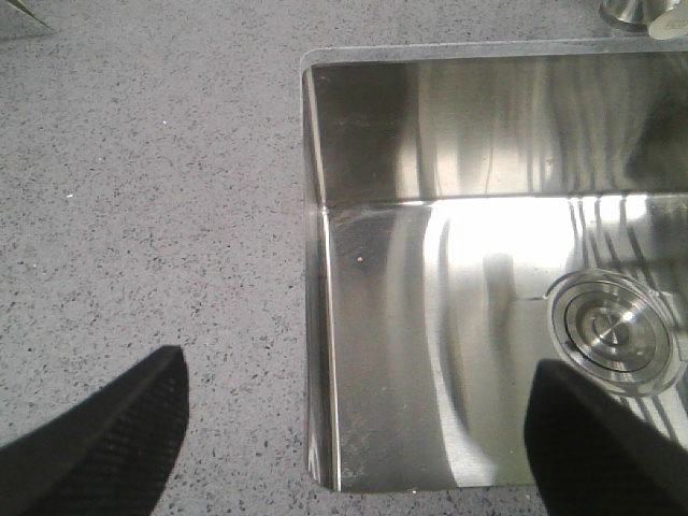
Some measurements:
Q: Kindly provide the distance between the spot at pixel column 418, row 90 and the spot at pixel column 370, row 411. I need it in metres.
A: 0.288
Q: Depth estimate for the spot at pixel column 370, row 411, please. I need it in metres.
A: 0.466
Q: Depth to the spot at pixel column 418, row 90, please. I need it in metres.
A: 0.478
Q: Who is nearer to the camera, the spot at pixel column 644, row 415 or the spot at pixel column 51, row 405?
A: spot at pixel column 51, row 405
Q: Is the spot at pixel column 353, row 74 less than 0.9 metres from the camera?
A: Yes
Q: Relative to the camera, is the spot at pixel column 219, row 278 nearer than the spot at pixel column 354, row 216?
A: Yes
